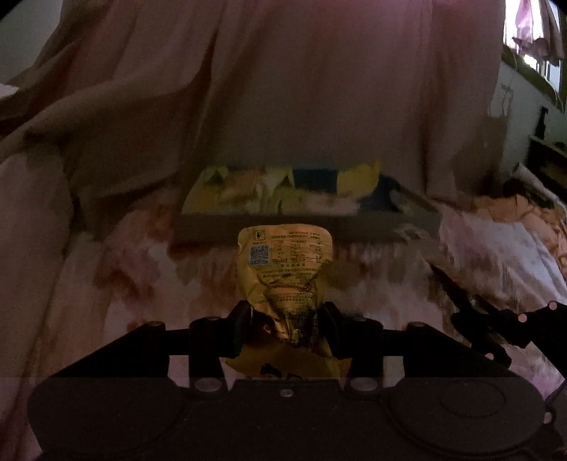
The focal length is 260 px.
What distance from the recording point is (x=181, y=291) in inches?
11.35

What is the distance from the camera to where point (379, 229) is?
0.309 m

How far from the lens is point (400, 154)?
0.598m

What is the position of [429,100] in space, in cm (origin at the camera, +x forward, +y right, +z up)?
(53.6, 36.5, 37.3)

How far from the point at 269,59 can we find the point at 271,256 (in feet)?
1.462

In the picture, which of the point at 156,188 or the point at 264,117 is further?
the point at 264,117

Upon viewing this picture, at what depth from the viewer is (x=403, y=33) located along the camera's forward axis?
1.243 feet

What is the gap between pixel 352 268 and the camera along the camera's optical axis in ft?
1.025

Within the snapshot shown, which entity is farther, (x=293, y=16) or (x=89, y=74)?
(x=293, y=16)

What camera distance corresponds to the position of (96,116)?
0.782 feet

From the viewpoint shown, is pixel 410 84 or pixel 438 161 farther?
pixel 438 161

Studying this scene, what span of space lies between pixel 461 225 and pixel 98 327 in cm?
56.7

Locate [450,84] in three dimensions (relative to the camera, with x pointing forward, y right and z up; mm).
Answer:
(493, 420, 414)

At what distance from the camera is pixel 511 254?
1.410ft

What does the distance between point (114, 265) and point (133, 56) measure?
339 mm

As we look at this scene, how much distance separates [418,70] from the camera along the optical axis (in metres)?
0.468

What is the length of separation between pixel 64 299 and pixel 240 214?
25.4cm

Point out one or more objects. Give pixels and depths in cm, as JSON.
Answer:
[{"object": "pink curtain", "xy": [284, 89], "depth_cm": 44.7}, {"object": "crinkly yellow packet", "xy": [287, 270], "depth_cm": 15.8}]
